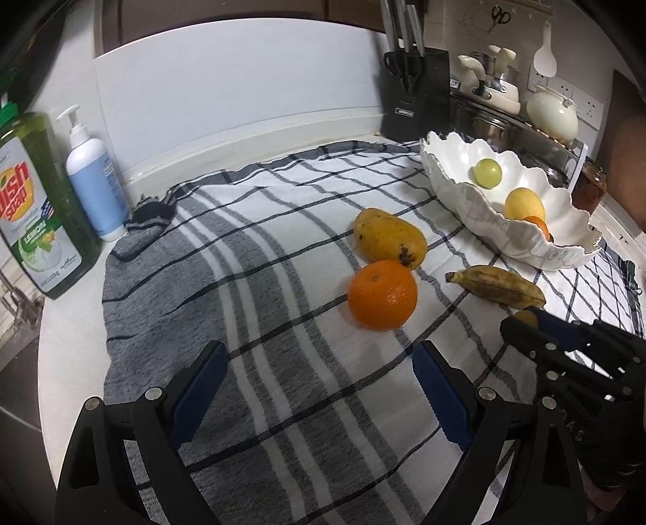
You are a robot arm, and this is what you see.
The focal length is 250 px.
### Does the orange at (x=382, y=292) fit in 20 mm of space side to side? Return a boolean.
False

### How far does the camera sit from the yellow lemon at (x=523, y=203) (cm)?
21.4 cm

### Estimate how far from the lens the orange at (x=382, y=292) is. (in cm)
14.6 cm

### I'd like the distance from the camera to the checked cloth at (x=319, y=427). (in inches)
4.9 in

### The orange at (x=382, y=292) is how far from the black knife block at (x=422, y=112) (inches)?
16.9 in

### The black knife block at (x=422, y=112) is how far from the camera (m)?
0.376 m

